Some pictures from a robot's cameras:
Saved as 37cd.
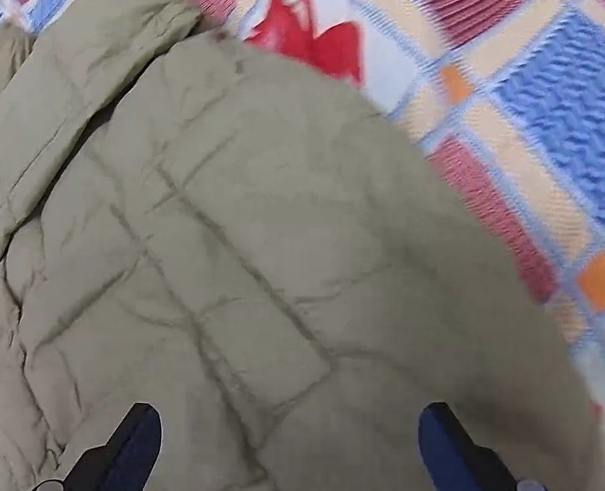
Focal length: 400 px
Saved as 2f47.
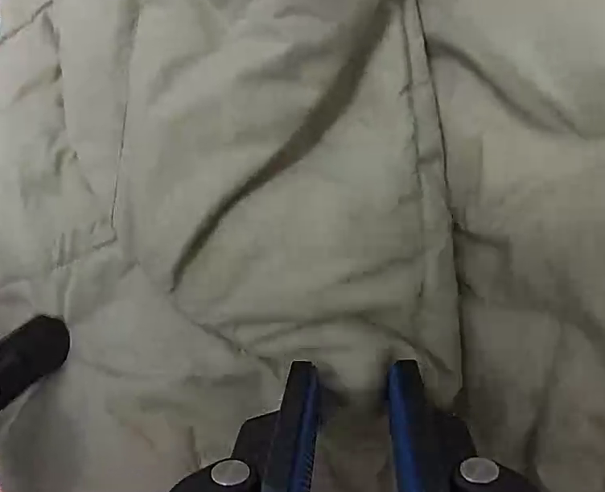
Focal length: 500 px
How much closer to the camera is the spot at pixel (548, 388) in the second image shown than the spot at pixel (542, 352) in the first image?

23 mm

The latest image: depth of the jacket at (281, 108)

118 mm

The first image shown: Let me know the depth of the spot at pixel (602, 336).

125 mm

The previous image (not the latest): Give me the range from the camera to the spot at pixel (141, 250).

198 mm

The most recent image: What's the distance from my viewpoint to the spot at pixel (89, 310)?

149 mm

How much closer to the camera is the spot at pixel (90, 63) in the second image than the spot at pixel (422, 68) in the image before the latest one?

28 mm

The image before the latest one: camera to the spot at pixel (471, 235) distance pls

137 mm

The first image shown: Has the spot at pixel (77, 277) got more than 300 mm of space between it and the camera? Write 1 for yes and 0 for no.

0

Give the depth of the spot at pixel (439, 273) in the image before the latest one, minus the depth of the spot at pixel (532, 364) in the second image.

34 mm

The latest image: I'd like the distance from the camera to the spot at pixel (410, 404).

93 mm

